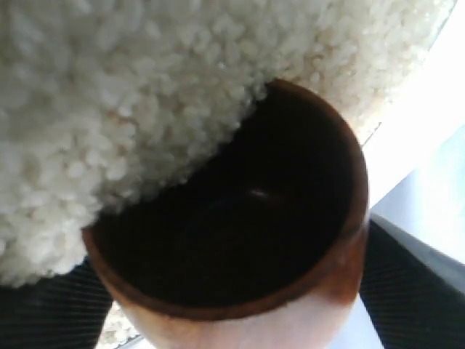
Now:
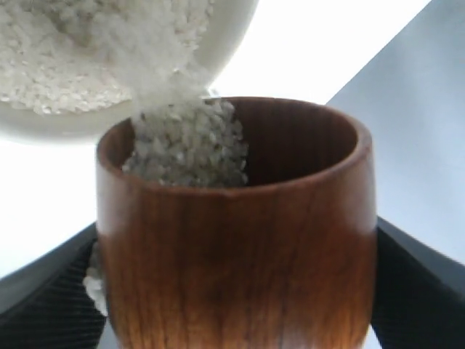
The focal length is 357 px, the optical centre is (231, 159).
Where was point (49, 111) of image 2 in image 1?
out of view
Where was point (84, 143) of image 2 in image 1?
out of view
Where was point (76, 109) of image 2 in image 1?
out of view
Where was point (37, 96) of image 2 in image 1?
out of view
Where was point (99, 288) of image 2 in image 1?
out of view
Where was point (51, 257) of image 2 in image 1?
out of view
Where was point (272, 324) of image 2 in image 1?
out of view
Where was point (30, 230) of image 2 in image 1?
out of view
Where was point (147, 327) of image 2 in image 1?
out of view
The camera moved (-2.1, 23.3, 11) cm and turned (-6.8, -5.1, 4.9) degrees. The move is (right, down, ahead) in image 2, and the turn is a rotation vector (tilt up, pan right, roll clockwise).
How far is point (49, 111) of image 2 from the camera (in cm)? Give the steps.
Same point in image 1: out of view, so can't triangulate
Depth ≈ 13.9 cm
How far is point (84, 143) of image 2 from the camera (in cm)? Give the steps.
Same point in image 1: out of view, so can't triangulate
Depth ≈ 14.9 cm
